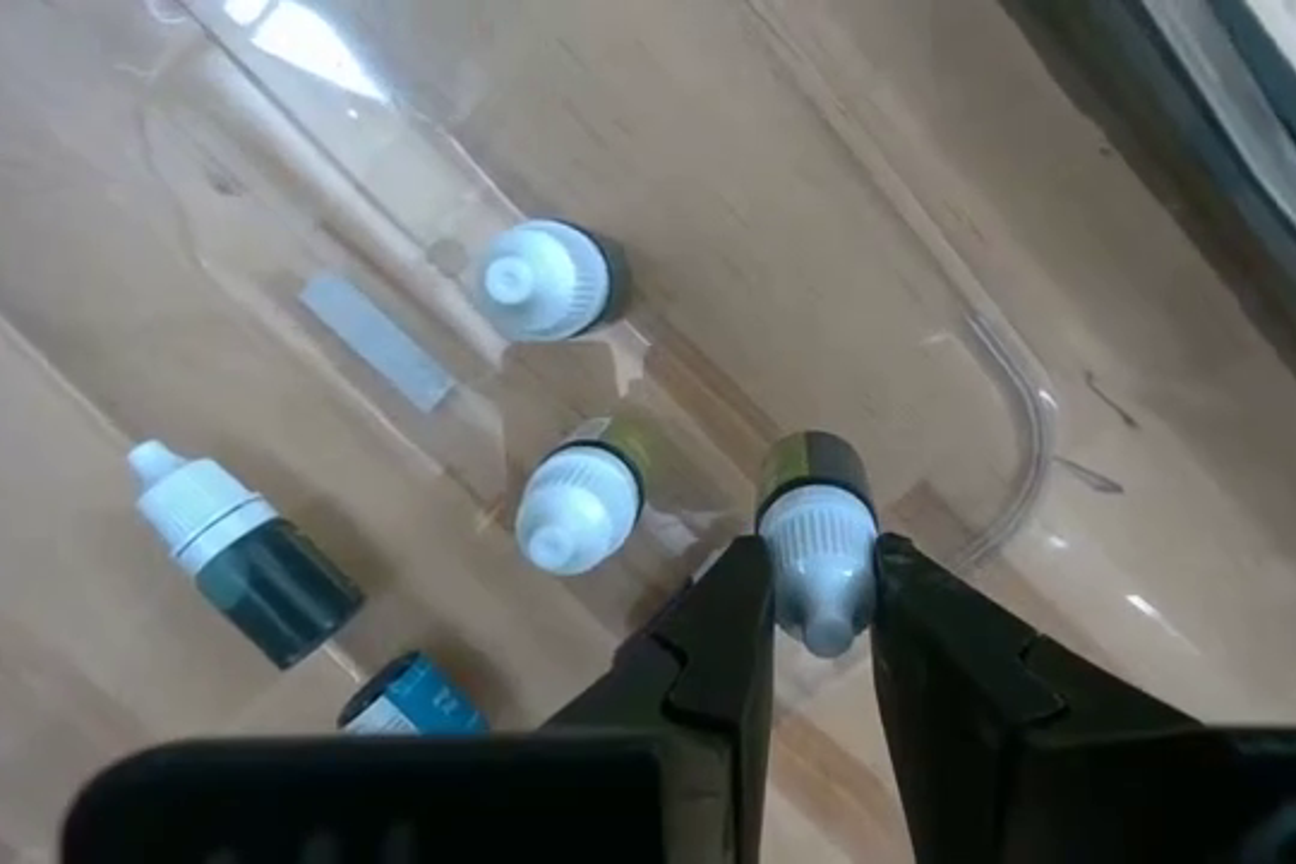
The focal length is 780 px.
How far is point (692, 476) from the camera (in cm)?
15.5
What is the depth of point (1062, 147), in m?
0.144
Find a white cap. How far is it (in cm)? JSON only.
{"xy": [198, 505], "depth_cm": 13.7}
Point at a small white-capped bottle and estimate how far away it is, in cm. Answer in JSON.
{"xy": [817, 524], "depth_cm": 10.1}
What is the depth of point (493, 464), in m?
0.154
